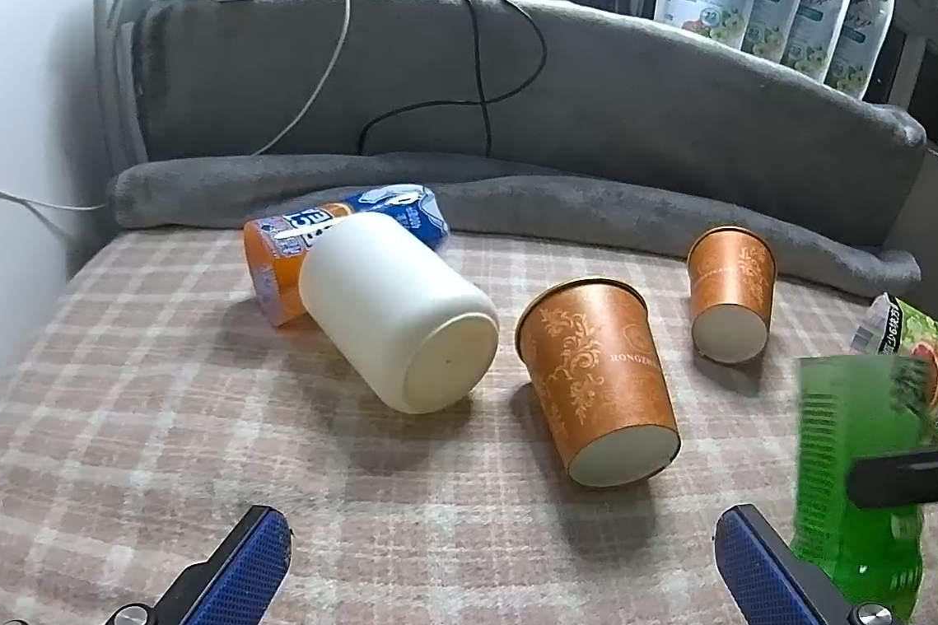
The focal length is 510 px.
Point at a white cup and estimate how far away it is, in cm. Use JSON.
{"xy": [415, 329], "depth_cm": 21.4}
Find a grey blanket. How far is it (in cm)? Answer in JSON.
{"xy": [205, 192], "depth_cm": 35.5}
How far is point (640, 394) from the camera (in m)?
0.209
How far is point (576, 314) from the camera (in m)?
0.239
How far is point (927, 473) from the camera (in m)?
0.118
